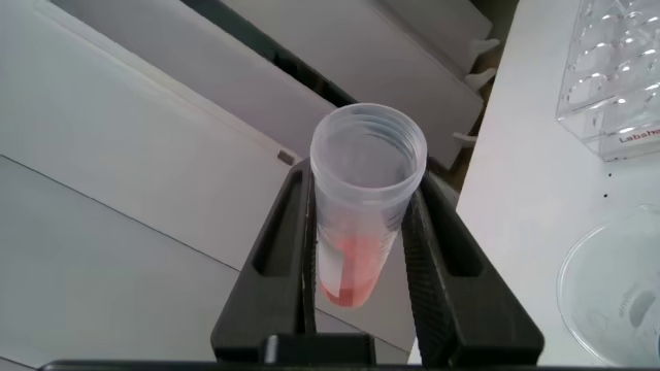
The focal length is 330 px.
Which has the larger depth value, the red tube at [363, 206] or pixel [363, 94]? pixel [363, 94]
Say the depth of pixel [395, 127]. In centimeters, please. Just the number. 10.7
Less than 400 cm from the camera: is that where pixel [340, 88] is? Yep
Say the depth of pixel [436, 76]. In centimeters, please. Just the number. 161.0
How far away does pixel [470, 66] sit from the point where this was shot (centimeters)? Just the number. 201.9
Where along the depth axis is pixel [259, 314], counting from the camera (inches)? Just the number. 2.7
